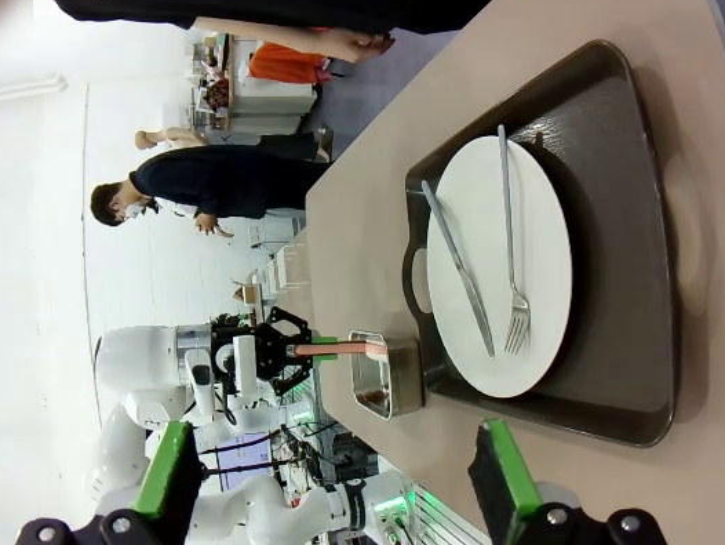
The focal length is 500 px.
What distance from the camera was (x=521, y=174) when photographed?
43.2 centimetres

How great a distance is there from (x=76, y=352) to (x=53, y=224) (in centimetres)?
107.8

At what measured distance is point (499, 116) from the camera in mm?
453

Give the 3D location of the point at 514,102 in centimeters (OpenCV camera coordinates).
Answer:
(13.9, -15.6, 42.6)

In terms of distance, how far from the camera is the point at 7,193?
3.423 metres

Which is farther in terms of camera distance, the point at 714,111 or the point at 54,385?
the point at 54,385

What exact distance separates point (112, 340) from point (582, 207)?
0.606m

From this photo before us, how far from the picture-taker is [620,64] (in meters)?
0.302

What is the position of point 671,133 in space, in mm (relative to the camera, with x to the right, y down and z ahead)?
(214, -99, 292)

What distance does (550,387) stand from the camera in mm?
436

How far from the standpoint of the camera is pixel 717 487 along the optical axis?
0.255 m

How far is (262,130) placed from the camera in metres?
4.439

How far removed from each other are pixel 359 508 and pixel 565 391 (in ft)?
2.800

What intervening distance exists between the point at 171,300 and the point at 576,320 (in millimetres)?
3903

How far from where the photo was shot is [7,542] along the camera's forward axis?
317.9 cm

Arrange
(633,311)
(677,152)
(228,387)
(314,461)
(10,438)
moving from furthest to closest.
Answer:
(10,438) → (314,461) → (228,387) → (633,311) → (677,152)

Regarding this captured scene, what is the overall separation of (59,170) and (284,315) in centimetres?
386.1

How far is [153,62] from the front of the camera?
3.840 meters

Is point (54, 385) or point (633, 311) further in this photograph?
point (54, 385)

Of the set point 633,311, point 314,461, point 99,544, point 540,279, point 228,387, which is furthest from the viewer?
point 314,461

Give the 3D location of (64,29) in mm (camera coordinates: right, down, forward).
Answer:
(-2389, -2012, 3215)

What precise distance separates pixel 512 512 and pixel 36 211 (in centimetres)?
440.6
